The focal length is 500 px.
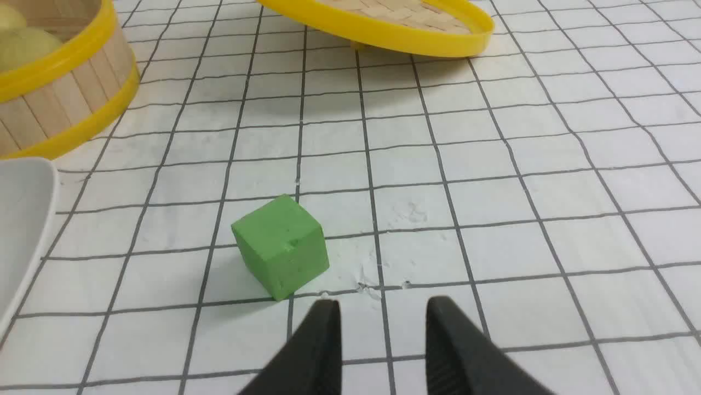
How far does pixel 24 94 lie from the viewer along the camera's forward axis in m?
0.332

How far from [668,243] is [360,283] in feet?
0.558

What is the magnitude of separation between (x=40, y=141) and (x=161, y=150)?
3.26 inches

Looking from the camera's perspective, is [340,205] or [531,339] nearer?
[531,339]

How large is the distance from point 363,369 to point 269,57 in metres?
0.324

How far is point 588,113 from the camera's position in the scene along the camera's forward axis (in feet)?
1.202

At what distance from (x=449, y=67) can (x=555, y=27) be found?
125 millimetres

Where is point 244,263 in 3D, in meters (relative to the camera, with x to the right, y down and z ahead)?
(-0.066, 0.032, 0.281)

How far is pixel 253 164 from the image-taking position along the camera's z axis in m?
0.346

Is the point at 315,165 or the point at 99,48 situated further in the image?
the point at 99,48

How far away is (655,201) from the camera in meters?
0.297

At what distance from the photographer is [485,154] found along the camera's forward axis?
0.339 meters

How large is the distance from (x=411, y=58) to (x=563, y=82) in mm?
130

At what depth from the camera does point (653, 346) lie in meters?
0.230

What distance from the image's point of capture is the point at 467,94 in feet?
1.300

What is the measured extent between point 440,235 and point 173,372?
0.157 meters

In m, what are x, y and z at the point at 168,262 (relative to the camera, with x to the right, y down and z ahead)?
(-0.109, 0.032, 0.284)

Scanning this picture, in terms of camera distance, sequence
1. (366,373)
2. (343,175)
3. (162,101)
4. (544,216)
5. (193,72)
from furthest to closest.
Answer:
(193,72) → (162,101) → (343,175) → (544,216) → (366,373)

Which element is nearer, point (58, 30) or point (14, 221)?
point (14, 221)

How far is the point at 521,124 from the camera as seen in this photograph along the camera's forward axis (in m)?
0.362

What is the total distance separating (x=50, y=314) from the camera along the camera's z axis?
0.862ft

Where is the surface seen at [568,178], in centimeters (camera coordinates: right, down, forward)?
(13.2, -1.8, 31.7)

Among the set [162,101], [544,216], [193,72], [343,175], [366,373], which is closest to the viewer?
[366,373]
